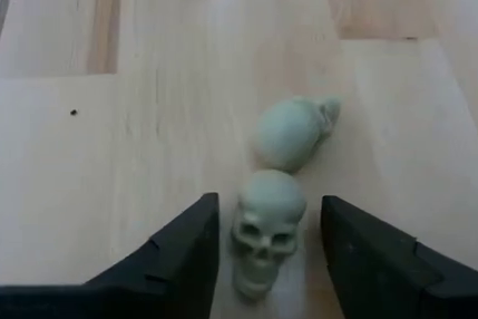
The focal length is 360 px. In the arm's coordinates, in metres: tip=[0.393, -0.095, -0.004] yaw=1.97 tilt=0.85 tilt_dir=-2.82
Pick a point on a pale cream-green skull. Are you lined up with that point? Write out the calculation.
Pale cream-green skull: pixel (269, 226)
Where the gripper would land, going straight down: (272, 211)
Gap right in the image ≈ -0.003 m
Gap up in the image ≈ -0.008 m
Image right, in the arm's axes = (cos(yaw), sin(yaw)) = (cos(1.97), sin(1.97)) = (-0.389, 0.921)
Image up, in the arm's axes = (-sin(yaw), cos(yaw)) = (-0.921, -0.389)
Move = gap right × image right + gap up × image up = -0.003 × (-0.389, 0.921) + (-0.008) × (-0.921, -0.389) = (0.009, 0.000) m
Goal = tip + move = (0.393, -0.095) + (0.009, 0.000) = (0.402, -0.095) m
Length of the move = √(0.009² + 0.000²) = 0.009 m
Lined up (within 0.02 m)? 0.009 < 0.02, so yes
